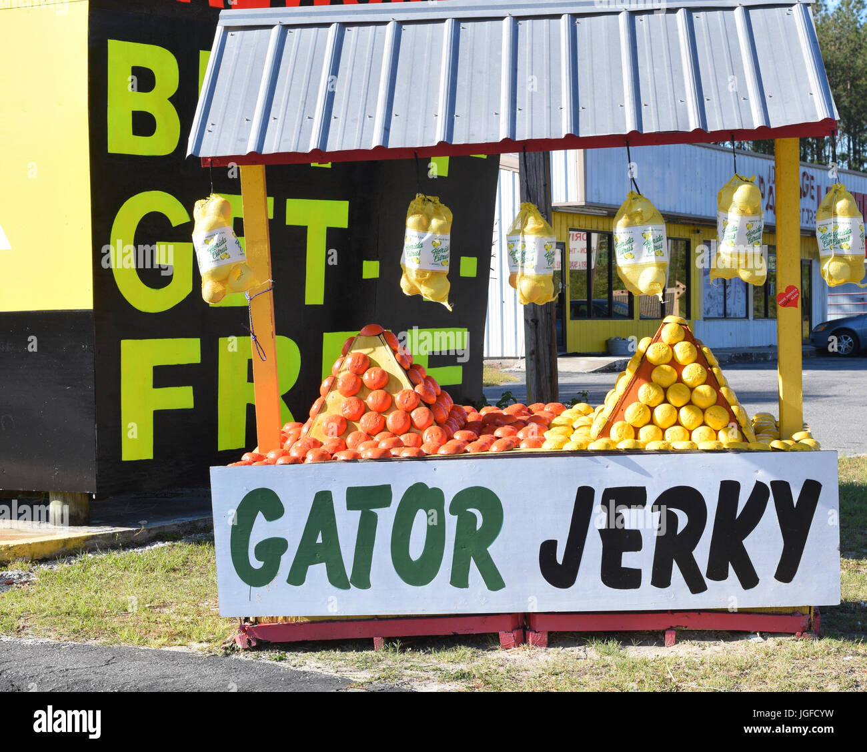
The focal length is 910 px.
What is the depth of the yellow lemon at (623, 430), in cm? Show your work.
Edge pixels: (609, 433), (635, 433)
Physical size ≈ 13.7 cm
Size in pixels = 635 − 609 = 26 px
Depth = focal length × physical size ÷ size in pixels = 910 × 13.7 ÷ 26 = 479.5 cm
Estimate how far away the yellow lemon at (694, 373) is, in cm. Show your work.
Edge pixels: (681, 375), (707, 375)
Physical size ≈ 14.1 cm
Size in pixels = 707 − 681 = 26 px
Depth = focal length × physical size ÷ size in pixels = 910 × 14.1 ÷ 26 = 493.5 cm
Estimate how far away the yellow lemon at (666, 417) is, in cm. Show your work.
Edge pixels: (665, 402), (665, 429)
Physical size ≈ 14.6 cm
Size in pixels = 429 − 402 = 27 px
Depth = focal length × physical size ÷ size in pixels = 910 × 14.6 ÷ 27 = 492.1 cm
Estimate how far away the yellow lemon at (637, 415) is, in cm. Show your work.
Edge pixels: (624, 415), (651, 415)
Physical size ≈ 14.8 cm
Size in pixels = 651 − 624 = 27 px
Depth = focal length × physical size ÷ size in pixels = 910 × 14.8 ÷ 27 = 498.8 cm
